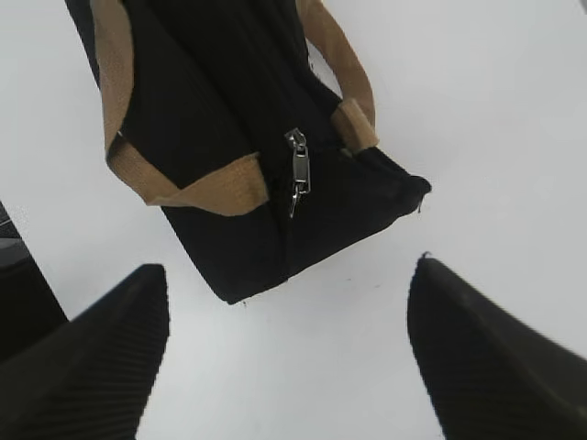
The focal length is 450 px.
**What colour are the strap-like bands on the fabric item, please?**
Tan or light brown

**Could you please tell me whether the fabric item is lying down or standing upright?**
The fabric item is lying down on the surface.

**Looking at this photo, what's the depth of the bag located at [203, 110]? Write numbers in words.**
two hundred forty-six millimetres

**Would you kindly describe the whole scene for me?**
A black fabric item, which looks like a bag, rests on a pale surface. It has tan strap-like bands and a shiny metal zipper pull near its middle. Two blurry dark gripper fingers reach in from the bottom of the view, and part of another dark object shows at the left edge.

